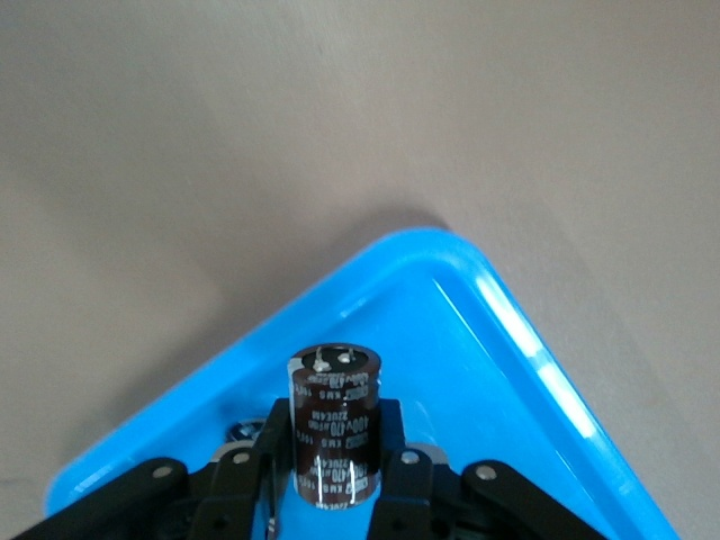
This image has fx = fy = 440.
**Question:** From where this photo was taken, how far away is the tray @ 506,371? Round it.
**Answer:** 0.23 m

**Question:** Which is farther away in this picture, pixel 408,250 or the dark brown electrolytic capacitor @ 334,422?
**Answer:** pixel 408,250

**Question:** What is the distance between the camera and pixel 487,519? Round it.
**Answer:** 0.10 m

